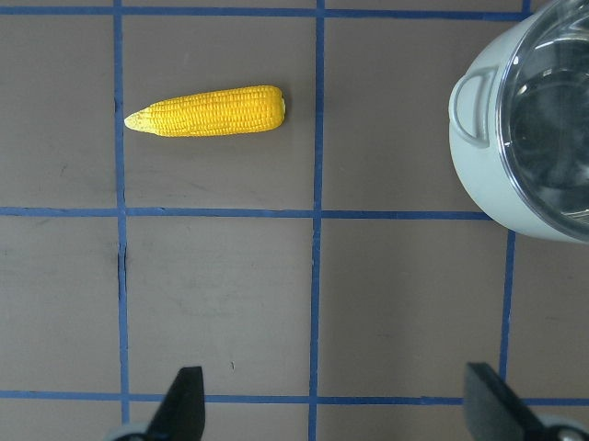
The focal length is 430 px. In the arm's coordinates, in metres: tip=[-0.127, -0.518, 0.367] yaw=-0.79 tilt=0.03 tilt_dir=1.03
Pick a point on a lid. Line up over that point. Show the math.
Lid: pixel (543, 115)
Spot straight below the gripper: (309, 246)
Error right in the picture ≈ 0.257 m
Error up in the picture ≈ 0.148 m
Picture right, in the arm's axes = (cos(yaw), sin(yaw)) = (cos(-0.79), sin(-0.79)) = (0.704, -0.710)
Picture up, in the arm's axes = (-sin(yaw), cos(yaw)) = (0.710, 0.704)
Move = error right × picture right + error up × picture up = 0.257 × (0.704, -0.710) + 0.148 × (0.710, 0.704) = (0.286, -0.078) m
Goal = tip + move = (-0.127, -0.518) + (0.286, -0.078) = (0.159, -0.596) m
Distance to move = √(0.286² + (-0.078)²) = 0.296 m
Already lined up (within 0.02 m)? 0.296 ≥ 0.02, so no
